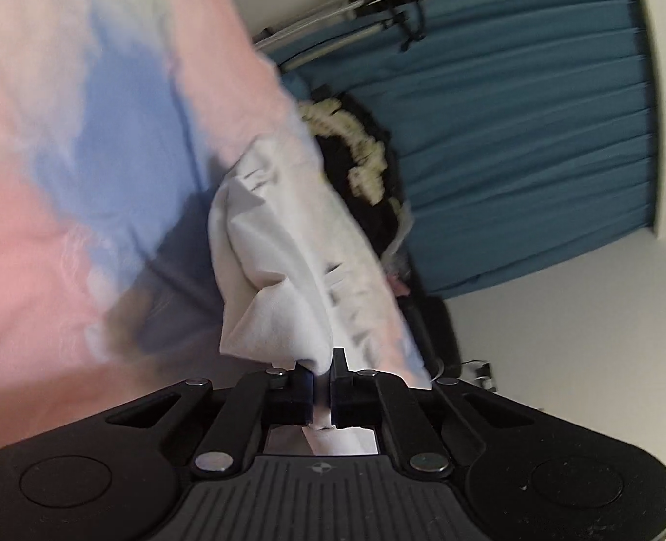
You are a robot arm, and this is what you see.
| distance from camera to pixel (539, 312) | 183 centimetres |
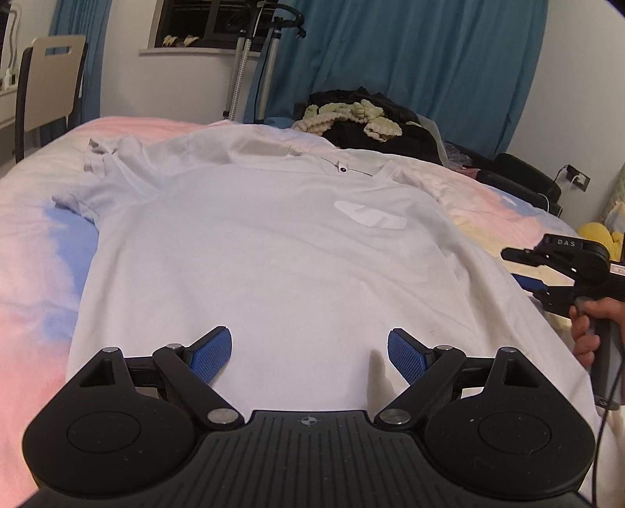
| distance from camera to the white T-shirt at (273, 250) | 23 centimetres |
